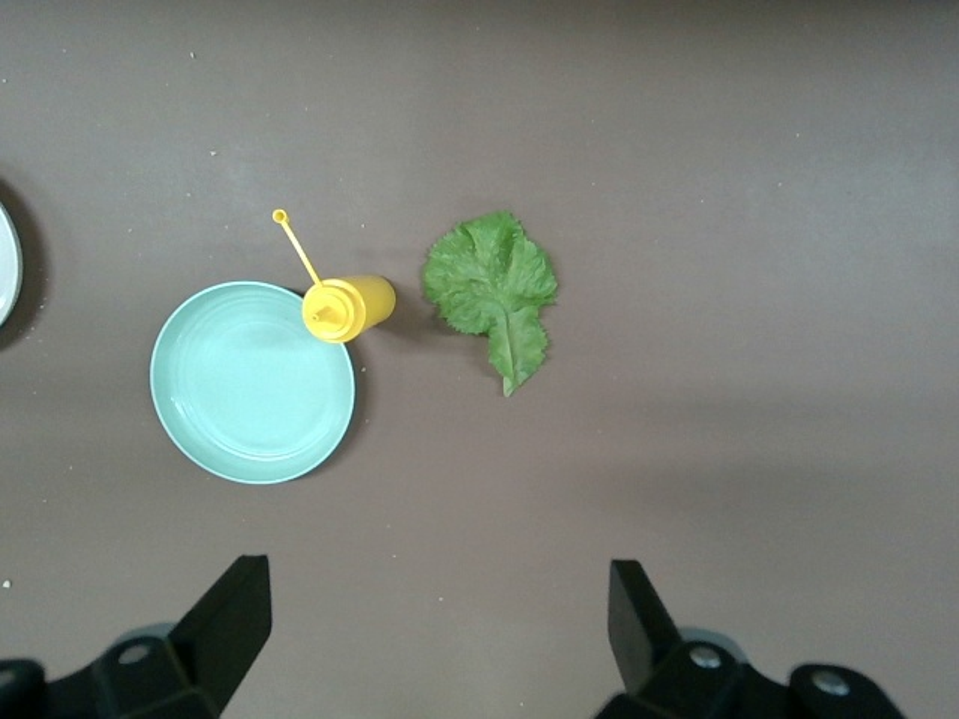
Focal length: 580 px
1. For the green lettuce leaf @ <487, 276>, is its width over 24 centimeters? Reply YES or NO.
NO
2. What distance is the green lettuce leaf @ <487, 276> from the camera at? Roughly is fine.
It's 54 centimeters away.
